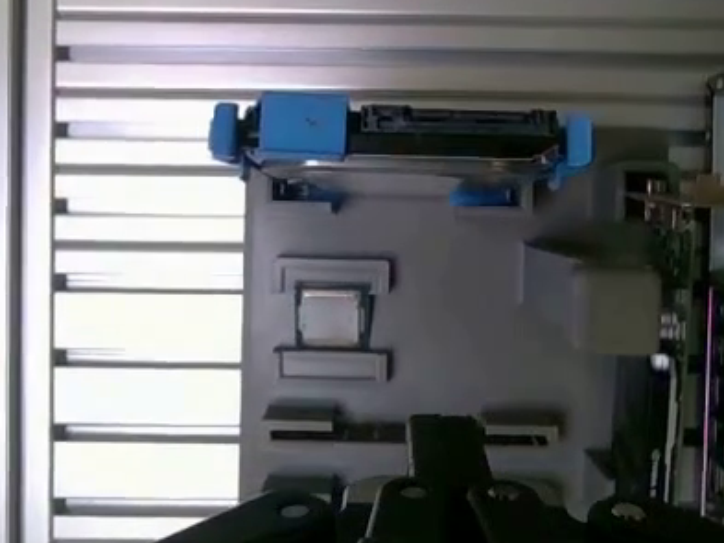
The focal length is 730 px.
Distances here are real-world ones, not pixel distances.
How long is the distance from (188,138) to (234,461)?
16.9 cm

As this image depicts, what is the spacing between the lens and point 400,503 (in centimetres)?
11.2

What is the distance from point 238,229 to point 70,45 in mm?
129

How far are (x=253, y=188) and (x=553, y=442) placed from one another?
193mm

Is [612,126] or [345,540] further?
[612,126]

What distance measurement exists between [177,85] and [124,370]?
151 mm

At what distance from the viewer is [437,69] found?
0.37m

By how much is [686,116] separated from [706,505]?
7.83 inches

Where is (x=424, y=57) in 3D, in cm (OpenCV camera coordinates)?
(3.2, -11.0, 36.7)

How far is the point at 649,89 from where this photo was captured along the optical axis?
36.5cm

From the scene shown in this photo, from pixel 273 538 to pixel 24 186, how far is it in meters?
0.33

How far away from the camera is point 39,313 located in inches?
15.18

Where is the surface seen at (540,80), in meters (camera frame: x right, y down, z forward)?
(0.092, -0.099, 0.366)

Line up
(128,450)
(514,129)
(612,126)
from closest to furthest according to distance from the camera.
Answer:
(514,129) → (612,126) → (128,450)

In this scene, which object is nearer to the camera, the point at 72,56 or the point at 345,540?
the point at 345,540

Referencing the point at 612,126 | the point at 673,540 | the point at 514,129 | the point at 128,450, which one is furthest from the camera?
the point at 128,450

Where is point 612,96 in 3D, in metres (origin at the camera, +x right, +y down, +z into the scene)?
(0.130, -0.090, 0.365)

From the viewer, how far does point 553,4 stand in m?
0.36

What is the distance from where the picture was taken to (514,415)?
1.221ft

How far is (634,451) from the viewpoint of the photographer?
317 millimetres

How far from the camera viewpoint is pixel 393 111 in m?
0.22

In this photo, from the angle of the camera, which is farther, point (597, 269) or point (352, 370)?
point (352, 370)

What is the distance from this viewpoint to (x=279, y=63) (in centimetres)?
37.0
